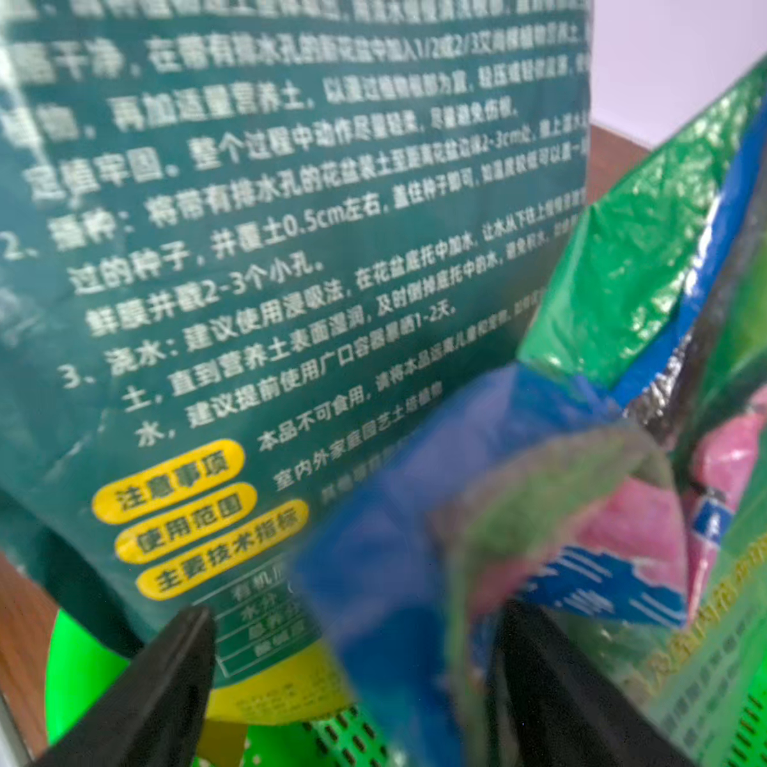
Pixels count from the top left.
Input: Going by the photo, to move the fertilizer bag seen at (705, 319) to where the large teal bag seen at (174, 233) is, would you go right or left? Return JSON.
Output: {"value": "left"}
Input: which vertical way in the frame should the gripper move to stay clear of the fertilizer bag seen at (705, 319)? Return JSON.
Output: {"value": "down"}
